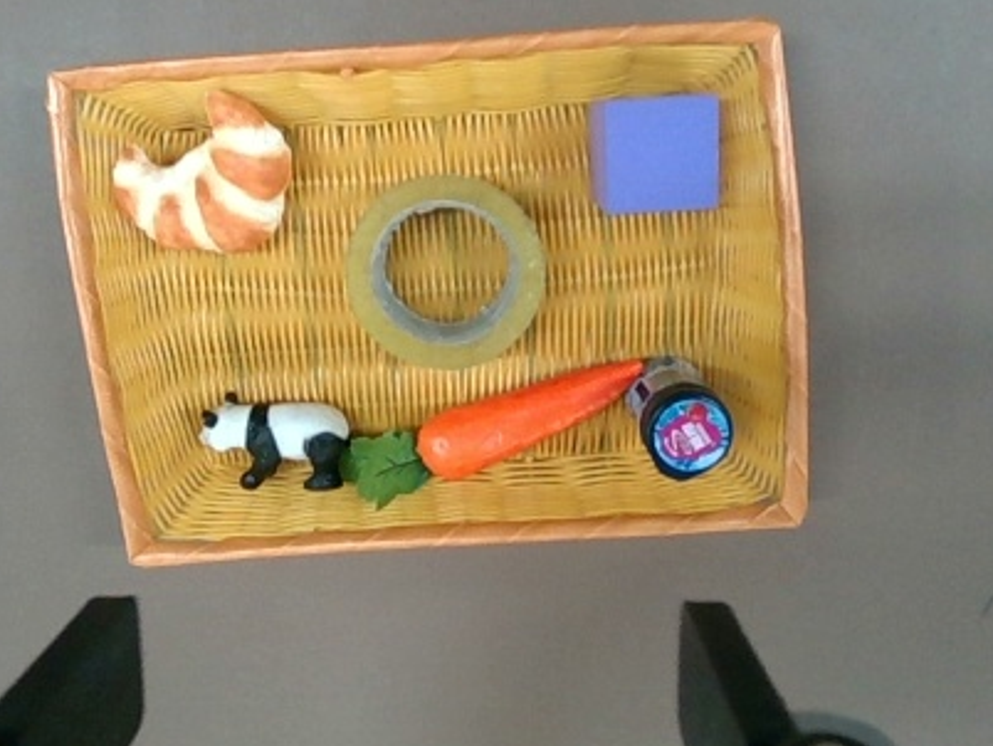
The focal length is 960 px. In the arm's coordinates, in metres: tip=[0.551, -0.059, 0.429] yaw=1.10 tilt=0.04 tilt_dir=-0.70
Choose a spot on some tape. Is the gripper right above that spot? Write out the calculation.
Tape: pixel (450, 272)
Where the gripper would land: (460, 310)
Offset right in the picture ≈ -0.005 m
Offset up in the picture ≈ 0.023 m
Picture right, in the arm's axes = (cos(yaw), sin(yaw)) = (cos(1.10), sin(1.10)) = (0.454, 0.891)
Picture up, in the arm's axes = (-sin(yaw), cos(yaw)) = (-0.891, 0.454)
Move = offset right × picture right + offset up × picture up = -0.005 × (0.454, 0.891) + 0.023 × (-0.891, 0.454) = (-0.023, 0.006) m
Target = tip + move = (0.551, -0.059) + (-0.023, 0.006) = (0.528, -0.053) m
Length of the move = √((-0.023)² + 0.006²) = 0.024 m
Lined up (within 0.02 m)? 0.024 ≥ 0.02, so no
